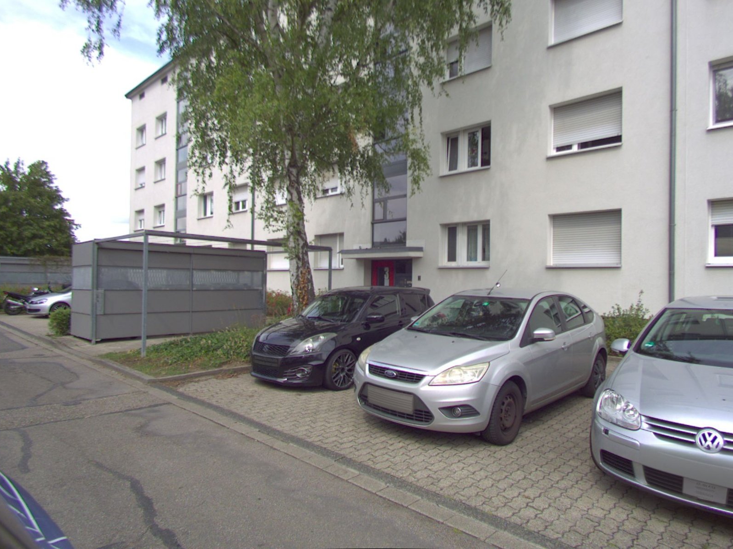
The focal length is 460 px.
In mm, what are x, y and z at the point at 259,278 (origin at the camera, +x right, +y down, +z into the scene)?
(-3115, 117, 13443)

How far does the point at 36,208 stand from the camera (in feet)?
86.2

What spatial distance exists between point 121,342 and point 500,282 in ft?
31.7

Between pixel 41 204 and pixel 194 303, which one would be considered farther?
pixel 41 204

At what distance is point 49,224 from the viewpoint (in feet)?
85.1

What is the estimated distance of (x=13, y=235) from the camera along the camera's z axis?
24.7 meters

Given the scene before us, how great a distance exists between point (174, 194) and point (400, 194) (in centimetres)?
1608

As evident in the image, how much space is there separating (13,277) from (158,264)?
15933mm

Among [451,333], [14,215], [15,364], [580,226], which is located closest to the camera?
[451,333]

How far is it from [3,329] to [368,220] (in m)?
11.9

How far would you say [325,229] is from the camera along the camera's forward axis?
694 inches

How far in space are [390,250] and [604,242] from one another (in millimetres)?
6101

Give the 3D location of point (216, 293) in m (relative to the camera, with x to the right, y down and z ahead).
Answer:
(-4.03, 0.48, 12.52)

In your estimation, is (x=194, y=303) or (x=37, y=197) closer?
(x=194, y=303)

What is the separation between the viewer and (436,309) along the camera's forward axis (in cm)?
593

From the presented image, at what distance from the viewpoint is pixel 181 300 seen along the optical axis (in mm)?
11866

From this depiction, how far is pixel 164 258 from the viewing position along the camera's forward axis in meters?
11.6

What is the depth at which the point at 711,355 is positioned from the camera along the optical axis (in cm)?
468

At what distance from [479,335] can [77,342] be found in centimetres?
1005

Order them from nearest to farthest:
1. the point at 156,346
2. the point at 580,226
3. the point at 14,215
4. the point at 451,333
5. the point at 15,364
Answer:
1. the point at 451,333
2. the point at 15,364
3. the point at 156,346
4. the point at 580,226
5. the point at 14,215

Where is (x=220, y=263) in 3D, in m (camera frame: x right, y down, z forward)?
(-3.97, -0.28, 12.58)

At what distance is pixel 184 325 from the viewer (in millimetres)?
11938

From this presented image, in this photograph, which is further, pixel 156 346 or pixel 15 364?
pixel 156 346
